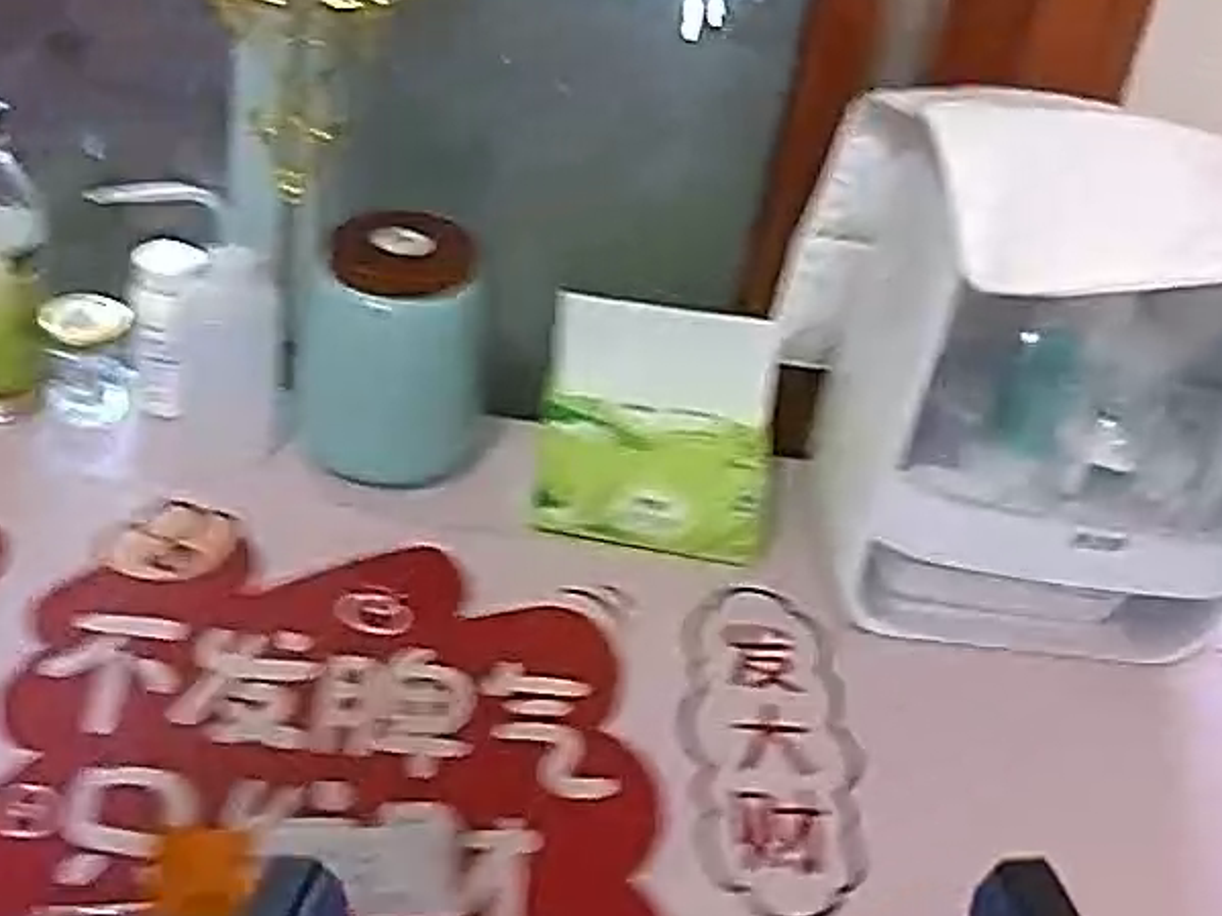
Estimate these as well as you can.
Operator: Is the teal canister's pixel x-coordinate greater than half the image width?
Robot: No.
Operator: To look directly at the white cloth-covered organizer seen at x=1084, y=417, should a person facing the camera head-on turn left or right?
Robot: Left.
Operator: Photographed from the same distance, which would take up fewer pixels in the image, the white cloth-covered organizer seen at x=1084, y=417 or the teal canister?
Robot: The teal canister.
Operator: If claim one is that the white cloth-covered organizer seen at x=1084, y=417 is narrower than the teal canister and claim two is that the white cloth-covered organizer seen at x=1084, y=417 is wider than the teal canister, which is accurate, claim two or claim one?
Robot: Claim two.
